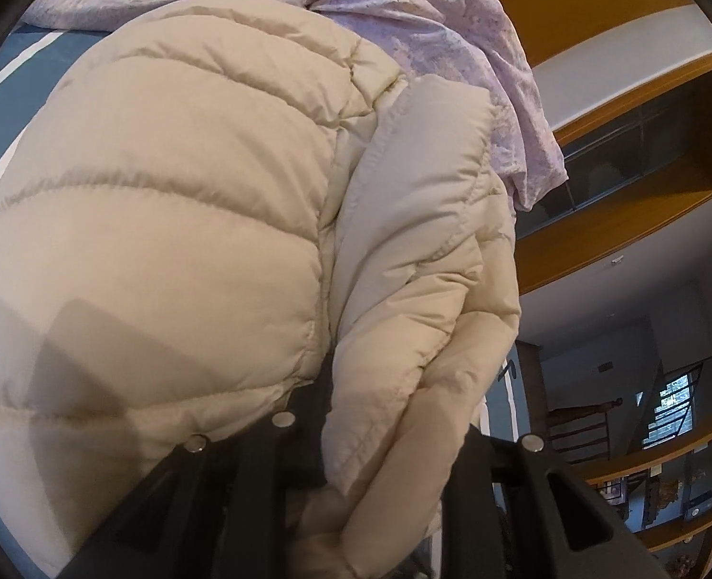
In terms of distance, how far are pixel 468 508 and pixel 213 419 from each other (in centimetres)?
7.9

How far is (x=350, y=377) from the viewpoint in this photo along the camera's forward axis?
0.259 feet

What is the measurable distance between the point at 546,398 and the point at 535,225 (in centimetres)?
331.4

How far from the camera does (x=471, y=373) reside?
0.077m

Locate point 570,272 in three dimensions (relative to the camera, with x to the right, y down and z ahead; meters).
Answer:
(1.119, -0.096, 1.237)

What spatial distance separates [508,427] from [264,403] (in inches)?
17.15

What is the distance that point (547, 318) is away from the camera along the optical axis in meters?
2.047

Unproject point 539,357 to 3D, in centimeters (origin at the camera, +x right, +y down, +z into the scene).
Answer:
(278.0, 101.5, 374.9)

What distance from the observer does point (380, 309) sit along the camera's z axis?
9.2 centimetres

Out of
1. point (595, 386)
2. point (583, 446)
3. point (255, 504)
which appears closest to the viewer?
point (255, 504)

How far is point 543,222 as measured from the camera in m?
1.351

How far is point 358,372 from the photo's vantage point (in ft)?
0.259

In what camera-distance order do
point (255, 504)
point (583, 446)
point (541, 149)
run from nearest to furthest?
point (255, 504) → point (541, 149) → point (583, 446)

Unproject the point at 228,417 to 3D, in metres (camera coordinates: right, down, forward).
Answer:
(-0.043, 0.042, 0.086)

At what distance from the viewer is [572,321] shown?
2.267 meters

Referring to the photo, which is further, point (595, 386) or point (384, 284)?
point (595, 386)

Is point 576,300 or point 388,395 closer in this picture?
point 388,395

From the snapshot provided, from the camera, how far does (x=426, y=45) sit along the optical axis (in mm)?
250

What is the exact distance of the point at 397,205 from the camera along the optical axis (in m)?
0.096

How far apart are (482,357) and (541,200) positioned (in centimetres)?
148.0

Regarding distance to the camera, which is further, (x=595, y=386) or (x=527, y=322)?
(x=595, y=386)

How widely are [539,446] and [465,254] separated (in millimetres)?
66

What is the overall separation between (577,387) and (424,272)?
15.792ft
